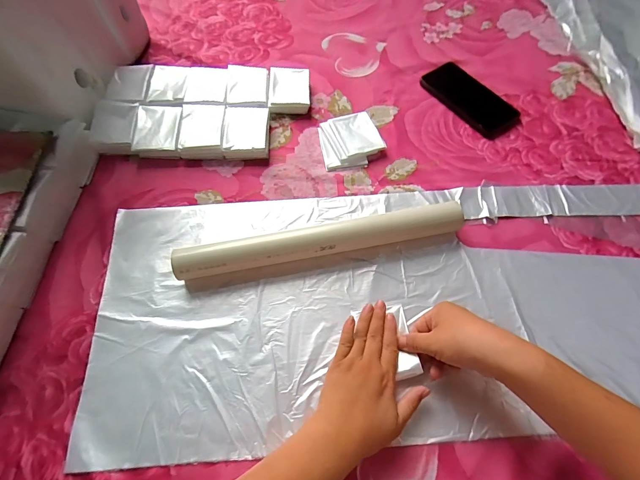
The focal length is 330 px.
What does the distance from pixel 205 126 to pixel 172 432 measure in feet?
1.31

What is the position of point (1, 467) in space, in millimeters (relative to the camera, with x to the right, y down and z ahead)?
(-317, 227, 323)

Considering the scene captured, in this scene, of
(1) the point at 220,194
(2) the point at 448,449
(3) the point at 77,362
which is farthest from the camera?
(1) the point at 220,194

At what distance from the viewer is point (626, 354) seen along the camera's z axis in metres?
0.36

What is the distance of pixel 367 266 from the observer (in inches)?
16.32

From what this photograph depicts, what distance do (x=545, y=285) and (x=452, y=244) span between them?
0.377 feet

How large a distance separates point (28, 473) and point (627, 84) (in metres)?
0.92

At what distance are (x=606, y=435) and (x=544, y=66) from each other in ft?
1.92

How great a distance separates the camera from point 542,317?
1.238 feet

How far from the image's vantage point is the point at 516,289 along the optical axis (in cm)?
39.3

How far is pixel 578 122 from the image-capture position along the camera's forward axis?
1.694 ft

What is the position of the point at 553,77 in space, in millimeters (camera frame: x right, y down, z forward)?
(400, -279, 557)

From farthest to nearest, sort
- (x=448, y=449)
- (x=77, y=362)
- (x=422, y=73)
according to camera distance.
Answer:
(x=422, y=73) > (x=77, y=362) > (x=448, y=449)

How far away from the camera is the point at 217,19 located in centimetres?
64.1

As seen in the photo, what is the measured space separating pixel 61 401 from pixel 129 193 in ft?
0.87

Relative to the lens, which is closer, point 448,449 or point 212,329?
point 448,449

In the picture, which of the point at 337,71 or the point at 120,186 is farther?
the point at 337,71

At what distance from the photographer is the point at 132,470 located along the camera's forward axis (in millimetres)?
321

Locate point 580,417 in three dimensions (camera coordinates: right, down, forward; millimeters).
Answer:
(198, 135, 247)

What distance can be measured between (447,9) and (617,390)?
2.265ft

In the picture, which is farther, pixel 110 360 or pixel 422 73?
pixel 422 73

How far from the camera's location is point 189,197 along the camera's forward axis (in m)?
0.46

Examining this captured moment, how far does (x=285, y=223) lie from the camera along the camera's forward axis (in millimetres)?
442
